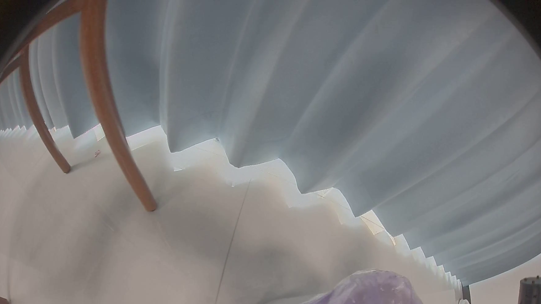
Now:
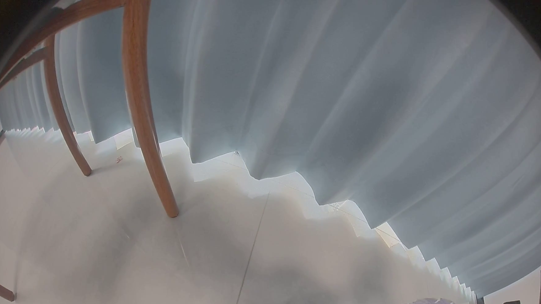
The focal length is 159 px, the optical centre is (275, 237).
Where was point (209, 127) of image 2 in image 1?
[186, 115]
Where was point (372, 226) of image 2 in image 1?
[356, 214]
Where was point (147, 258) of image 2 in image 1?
[129, 252]
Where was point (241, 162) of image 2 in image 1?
[221, 149]
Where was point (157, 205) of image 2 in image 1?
[136, 198]
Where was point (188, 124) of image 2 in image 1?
[164, 112]
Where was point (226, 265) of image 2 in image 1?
[206, 256]
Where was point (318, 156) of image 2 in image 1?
[301, 143]
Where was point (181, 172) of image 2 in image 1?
[159, 162]
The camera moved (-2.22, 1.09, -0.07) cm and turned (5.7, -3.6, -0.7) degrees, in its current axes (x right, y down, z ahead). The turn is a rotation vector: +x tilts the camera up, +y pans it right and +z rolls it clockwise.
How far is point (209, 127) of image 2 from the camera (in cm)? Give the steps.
In image 1: (186, 115)
Lens distortion: too large to triangulate
Estimated depth ~ 30.2 cm
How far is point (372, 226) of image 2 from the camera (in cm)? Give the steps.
In image 1: (356, 214)
Lens distortion: too large to triangulate
Estimated depth ~ 48.3 cm
